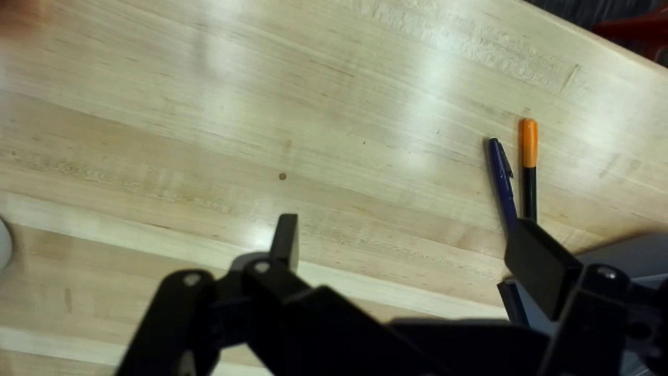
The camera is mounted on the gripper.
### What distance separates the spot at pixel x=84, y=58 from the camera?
262 millimeters.

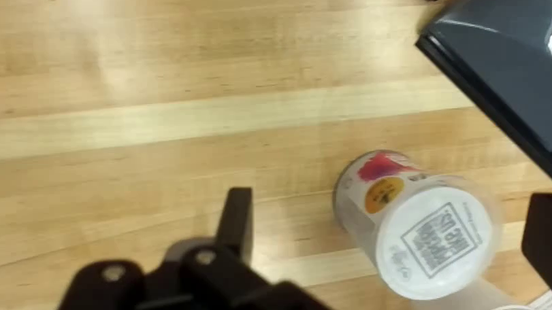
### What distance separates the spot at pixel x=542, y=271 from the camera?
146 millimeters.

